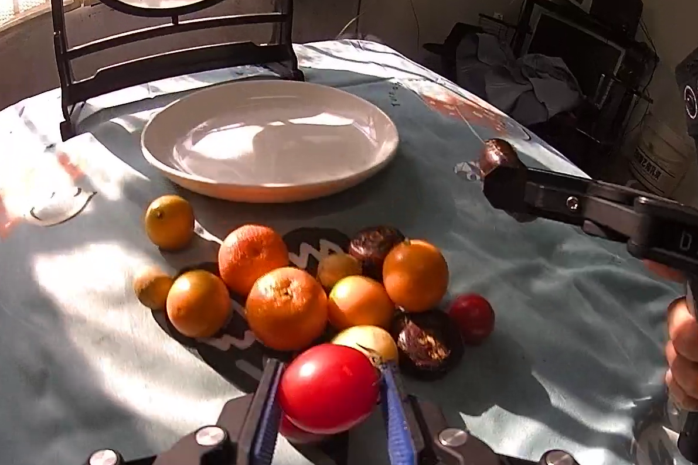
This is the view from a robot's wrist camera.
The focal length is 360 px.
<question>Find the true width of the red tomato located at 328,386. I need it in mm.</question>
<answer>31 mm</answer>
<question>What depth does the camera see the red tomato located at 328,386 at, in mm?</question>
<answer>102 mm</answer>
